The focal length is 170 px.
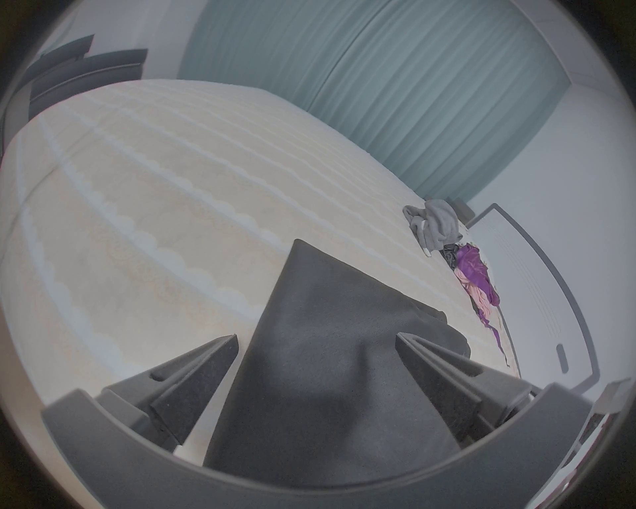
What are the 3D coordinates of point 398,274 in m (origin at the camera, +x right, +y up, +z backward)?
(0.132, -0.032, -0.264)

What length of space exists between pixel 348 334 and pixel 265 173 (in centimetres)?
23.5

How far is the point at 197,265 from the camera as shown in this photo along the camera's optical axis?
4.58 inches

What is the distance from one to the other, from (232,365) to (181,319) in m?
0.04

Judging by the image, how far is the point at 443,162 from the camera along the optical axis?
1.19 meters

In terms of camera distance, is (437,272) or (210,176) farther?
(437,272)

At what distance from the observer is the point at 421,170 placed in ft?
4.24

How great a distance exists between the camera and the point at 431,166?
1247 millimetres

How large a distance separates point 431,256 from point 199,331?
523mm

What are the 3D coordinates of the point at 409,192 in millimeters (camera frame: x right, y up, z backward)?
(557, 375, -927)

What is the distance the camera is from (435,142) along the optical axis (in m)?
1.10

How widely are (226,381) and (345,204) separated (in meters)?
0.31

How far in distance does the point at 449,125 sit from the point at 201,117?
65.99 inches

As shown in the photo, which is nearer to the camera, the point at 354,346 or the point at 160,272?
the point at 160,272

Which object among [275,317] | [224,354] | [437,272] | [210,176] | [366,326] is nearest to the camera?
[224,354]

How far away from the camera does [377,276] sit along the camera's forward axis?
0.23 m

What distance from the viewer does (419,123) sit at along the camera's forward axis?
104.1 cm

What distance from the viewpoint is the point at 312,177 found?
0.31m

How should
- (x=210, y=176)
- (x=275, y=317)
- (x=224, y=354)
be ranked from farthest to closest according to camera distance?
(x=210, y=176) → (x=275, y=317) → (x=224, y=354)

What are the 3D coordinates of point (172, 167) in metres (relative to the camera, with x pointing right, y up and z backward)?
(-0.169, 0.103, -0.151)

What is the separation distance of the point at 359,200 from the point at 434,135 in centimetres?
141.3

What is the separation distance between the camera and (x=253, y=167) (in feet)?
0.75
